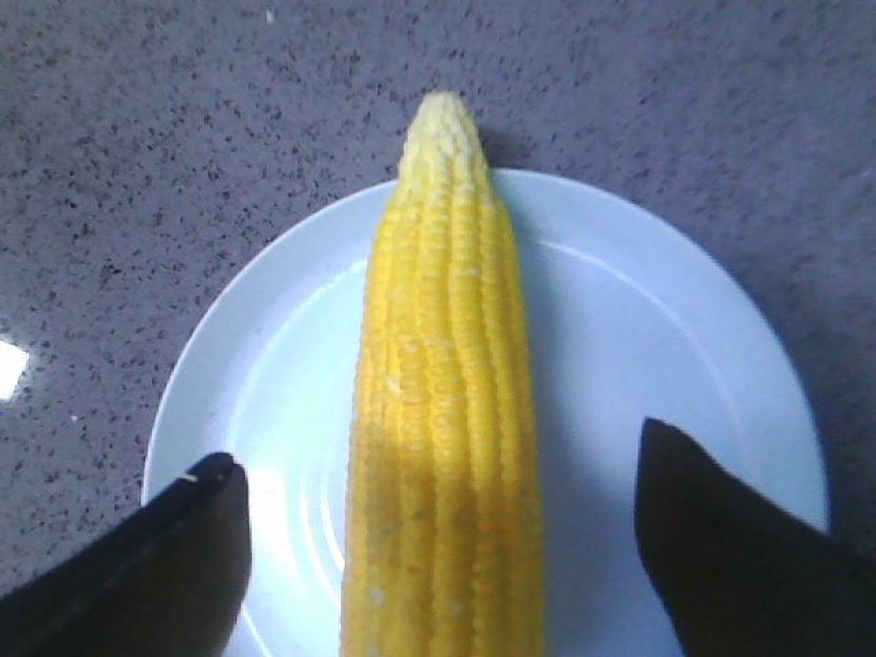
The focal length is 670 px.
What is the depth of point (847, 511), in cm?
18.3
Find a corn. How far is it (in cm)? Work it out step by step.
Position in the image: (445, 412)
Endpoints: (357, 374), (530, 374)
Size in pixels = 530 - 357 = 173 px
True size: about 4.4 cm
Depth = focal length * true size / size in pixels = 670 * 4.4 / 173 = 17.0 cm
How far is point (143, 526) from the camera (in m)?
0.088
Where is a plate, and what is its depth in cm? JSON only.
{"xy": [643, 315], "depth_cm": 19.6}
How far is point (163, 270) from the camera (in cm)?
23.6
